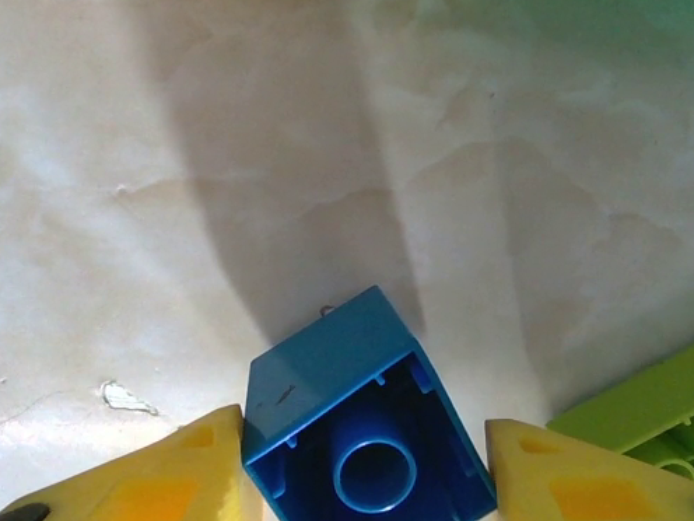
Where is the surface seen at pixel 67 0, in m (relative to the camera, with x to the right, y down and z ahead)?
(-0.055, -0.051, 0.107)

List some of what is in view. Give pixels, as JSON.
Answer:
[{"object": "blue brick", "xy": [333, 422]}]

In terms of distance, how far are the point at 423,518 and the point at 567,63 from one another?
3.77 inches

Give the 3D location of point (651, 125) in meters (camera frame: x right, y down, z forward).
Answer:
(0.069, -0.030, 0.120)

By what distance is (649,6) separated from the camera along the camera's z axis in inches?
4.54

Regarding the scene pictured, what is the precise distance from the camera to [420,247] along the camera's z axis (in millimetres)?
122

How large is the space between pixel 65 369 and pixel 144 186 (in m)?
0.04

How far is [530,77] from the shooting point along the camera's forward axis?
0.12 meters

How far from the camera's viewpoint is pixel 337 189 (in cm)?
11.8

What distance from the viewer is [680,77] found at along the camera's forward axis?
0.12m

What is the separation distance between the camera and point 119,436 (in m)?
0.12

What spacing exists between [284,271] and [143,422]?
0.05 meters

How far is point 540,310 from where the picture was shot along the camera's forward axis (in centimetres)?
12.7

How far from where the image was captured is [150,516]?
7.1 centimetres
